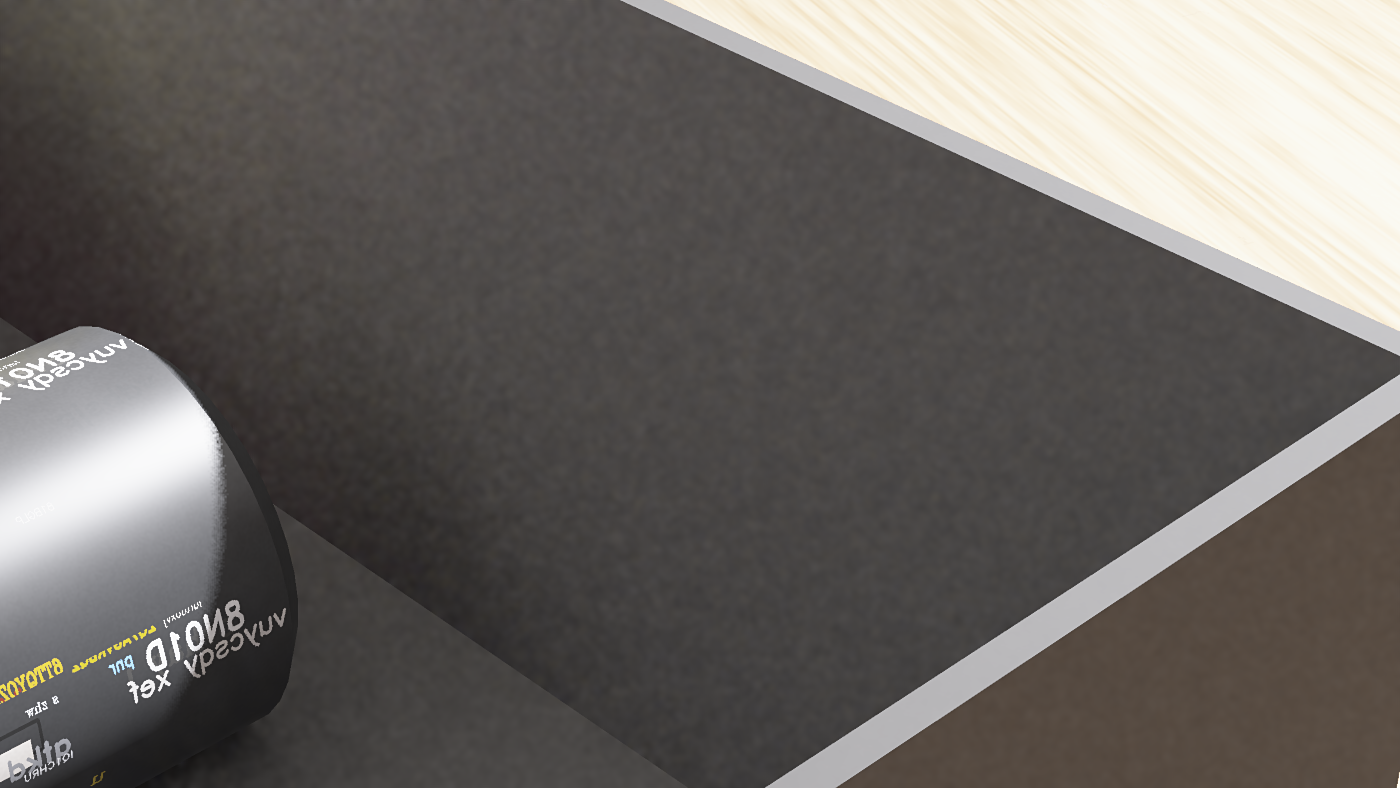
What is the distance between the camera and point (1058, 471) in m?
0.459

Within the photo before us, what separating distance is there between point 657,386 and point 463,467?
7.5 centimetres

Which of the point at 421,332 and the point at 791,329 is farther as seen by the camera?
the point at 421,332

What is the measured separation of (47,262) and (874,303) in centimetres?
28.7

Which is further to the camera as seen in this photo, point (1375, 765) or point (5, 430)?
point (5, 430)

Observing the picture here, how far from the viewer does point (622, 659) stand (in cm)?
57.5

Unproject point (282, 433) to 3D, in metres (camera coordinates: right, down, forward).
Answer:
(-0.093, 0.009, 0.641)

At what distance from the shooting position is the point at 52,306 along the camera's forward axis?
70.1 centimetres

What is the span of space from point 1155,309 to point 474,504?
203 mm

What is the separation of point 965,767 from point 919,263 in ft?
0.458

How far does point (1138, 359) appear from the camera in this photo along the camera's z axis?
1.432ft

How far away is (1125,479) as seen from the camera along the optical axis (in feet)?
1.472

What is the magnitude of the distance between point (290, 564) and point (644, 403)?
0.252ft

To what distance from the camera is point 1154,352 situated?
0.433m

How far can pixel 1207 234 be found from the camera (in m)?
0.769

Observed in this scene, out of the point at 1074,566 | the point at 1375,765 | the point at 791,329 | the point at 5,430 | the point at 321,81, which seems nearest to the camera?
the point at 1375,765

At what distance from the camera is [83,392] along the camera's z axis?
1.765ft

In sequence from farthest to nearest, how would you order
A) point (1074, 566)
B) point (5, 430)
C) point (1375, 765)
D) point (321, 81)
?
point (321, 81) > point (5, 430) > point (1074, 566) > point (1375, 765)

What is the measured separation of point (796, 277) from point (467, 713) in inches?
5.94

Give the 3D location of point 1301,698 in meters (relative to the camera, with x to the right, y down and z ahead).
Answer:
(0.084, 0.043, 0.401)

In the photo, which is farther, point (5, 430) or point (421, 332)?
point (421, 332)

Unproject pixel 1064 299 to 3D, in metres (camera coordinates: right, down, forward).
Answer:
(0.056, -0.015, 0.443)

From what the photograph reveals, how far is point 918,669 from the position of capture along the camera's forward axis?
506mm
